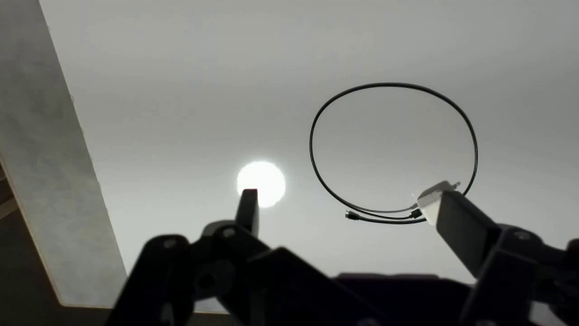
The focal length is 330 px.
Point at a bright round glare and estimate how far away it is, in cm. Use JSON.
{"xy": [267, 178], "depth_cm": 56.6}
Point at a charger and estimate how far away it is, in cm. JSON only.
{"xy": [388, 84], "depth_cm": 48.3}
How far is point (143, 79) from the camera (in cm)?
49.5
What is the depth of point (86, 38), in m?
0.47
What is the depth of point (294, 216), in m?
0.60
